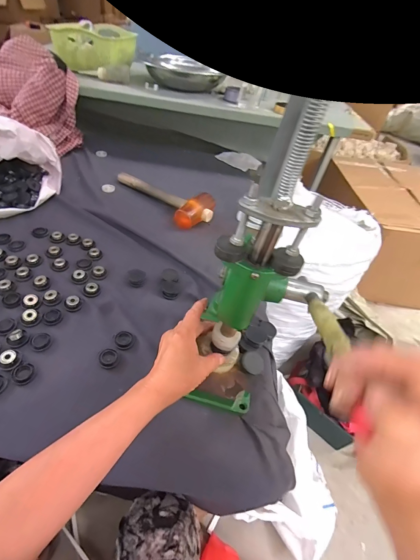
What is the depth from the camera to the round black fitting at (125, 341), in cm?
48.9
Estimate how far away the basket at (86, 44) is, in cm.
97.2
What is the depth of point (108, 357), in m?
0.460
